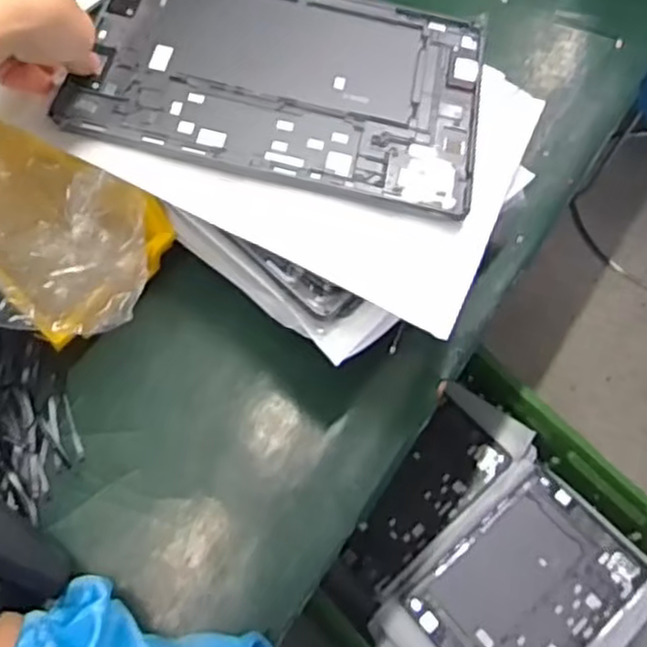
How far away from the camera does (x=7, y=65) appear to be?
0.393 meters

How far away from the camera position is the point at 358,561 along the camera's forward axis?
92.9 cm

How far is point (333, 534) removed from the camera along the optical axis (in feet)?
1.416

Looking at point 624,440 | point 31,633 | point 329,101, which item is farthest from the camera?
point 624,440

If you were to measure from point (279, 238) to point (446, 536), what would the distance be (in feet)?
2.127

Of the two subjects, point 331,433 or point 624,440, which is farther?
point 624,440

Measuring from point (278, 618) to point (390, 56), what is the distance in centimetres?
35.2

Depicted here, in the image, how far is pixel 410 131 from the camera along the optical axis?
17.42 inches

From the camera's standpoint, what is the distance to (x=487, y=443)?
0.993 meters

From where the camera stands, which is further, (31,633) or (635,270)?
(635,270)

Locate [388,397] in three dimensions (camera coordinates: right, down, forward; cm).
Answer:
(4.1, 4.6, 47.5)

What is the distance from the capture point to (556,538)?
3.128 feet

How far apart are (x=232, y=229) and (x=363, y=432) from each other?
154 mm

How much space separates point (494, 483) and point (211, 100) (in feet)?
2.322

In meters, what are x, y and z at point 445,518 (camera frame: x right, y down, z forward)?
(0.152, 0.243, 0.960)

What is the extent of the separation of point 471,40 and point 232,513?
0.346 meters

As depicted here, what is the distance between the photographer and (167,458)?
44.6cm

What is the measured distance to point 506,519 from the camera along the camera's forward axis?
95.9 cm

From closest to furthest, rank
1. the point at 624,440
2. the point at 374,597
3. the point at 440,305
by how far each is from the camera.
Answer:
the point at 440,305 < the point at 374,597 < the point at 624,440

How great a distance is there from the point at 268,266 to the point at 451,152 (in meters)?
0.137

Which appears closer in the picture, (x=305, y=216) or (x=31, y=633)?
(x=31, y=633)

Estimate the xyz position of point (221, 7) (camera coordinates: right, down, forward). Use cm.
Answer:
(-7.0, -21.8, 46.8)

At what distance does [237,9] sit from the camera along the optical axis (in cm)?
46.9
